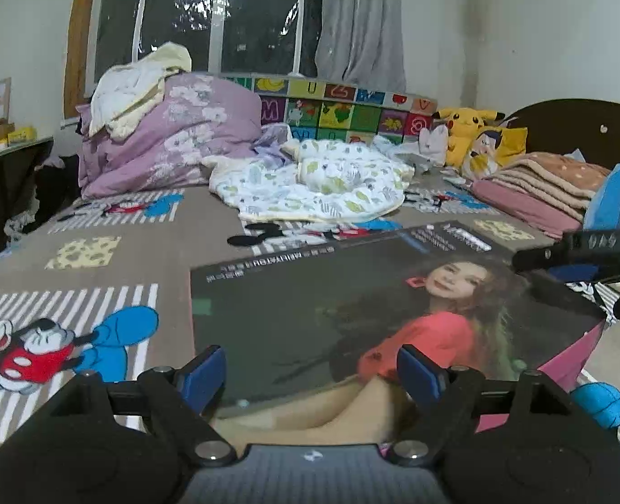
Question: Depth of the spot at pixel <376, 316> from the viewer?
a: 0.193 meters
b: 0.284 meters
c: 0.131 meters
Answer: a: 0.193 meters

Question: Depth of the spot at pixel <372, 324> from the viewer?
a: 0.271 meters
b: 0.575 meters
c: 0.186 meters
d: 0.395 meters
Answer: c: 0.186 meters

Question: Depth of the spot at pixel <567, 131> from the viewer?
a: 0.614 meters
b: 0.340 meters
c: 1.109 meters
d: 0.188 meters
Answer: c: 1.109 meters

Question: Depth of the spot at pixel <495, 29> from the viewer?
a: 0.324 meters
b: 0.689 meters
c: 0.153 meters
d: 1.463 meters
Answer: d: 1.463 meters

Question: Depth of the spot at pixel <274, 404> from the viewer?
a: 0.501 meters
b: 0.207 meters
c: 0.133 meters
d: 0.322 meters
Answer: c: 0.133 meters

